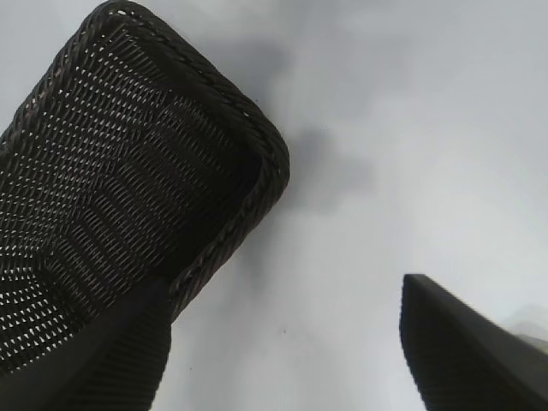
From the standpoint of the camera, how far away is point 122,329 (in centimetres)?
8.7

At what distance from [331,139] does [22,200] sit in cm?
25.4

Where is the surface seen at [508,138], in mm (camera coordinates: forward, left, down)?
(294, -154, -42)

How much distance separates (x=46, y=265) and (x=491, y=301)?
36.4 centimetres

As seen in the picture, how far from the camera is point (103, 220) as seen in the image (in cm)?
39.1

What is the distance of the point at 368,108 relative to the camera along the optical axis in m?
0.325

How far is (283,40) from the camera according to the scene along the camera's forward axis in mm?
350

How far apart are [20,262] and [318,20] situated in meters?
0.326

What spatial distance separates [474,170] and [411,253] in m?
0.072

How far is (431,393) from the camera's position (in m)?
0.098

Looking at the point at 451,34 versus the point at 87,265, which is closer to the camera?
the point at 451,34

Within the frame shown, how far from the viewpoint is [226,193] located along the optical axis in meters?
0.351

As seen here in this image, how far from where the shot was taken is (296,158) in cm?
34.1

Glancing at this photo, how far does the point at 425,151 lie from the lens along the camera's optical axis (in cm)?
31.0

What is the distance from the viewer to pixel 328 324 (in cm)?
32.2

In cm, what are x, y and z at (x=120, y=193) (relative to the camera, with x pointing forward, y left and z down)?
(38.8, 14.4, -0.6)

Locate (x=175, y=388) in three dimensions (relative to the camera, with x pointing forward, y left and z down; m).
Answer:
(0.353, 0.085, 0.154)

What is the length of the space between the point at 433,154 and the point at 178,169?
0.678ft

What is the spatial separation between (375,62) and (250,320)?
0.222 metres
